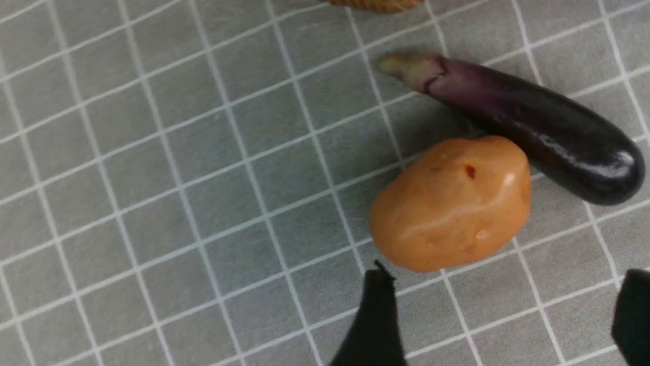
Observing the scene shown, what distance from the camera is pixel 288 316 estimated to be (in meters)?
0.284

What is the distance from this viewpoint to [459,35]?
282mm

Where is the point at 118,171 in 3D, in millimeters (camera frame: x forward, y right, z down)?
(293, -134, -11)

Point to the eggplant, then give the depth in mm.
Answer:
(538, 121), 244 mm

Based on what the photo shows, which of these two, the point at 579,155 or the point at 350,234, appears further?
the point at 350,234

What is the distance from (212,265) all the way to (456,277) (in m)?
0.150

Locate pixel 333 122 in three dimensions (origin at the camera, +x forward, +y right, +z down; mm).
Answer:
(285, 3, -41)

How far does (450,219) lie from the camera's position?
8.83 inches

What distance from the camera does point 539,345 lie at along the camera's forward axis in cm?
27.4

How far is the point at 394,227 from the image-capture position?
0.234 m

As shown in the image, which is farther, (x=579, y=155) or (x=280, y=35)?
(x=280, y=35)

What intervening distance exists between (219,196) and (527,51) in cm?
20.9

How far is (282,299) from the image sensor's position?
0.283 meters

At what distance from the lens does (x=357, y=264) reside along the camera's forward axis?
286mm

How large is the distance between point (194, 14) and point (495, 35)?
188 millimetres

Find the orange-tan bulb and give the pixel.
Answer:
(451, 203)

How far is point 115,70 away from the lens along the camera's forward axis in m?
0.296

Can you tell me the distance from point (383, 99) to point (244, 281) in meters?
0.142
